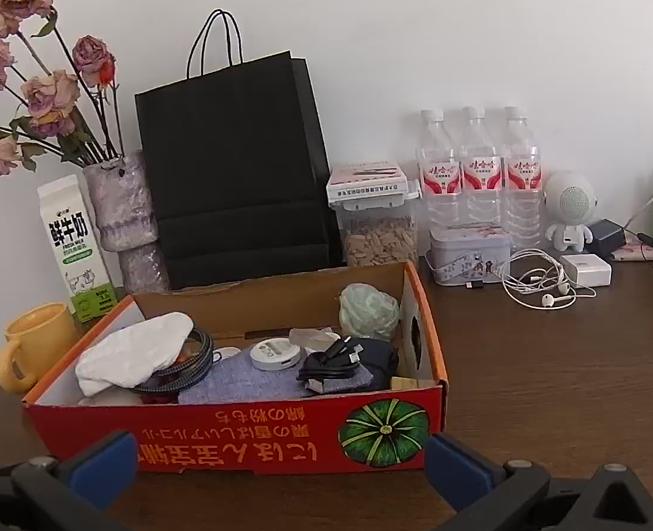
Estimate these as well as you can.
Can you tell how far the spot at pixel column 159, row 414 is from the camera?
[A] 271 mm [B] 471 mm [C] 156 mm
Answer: [A]
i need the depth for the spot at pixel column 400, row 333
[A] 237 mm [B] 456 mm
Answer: [B]
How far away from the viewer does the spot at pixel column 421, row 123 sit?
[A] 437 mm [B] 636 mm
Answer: [B]
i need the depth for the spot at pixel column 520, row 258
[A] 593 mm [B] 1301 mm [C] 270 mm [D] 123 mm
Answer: [A]
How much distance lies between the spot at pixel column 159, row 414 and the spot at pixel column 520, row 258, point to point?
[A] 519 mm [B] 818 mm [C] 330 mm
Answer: [A]
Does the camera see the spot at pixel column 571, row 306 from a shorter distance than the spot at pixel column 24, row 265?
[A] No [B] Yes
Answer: [B]
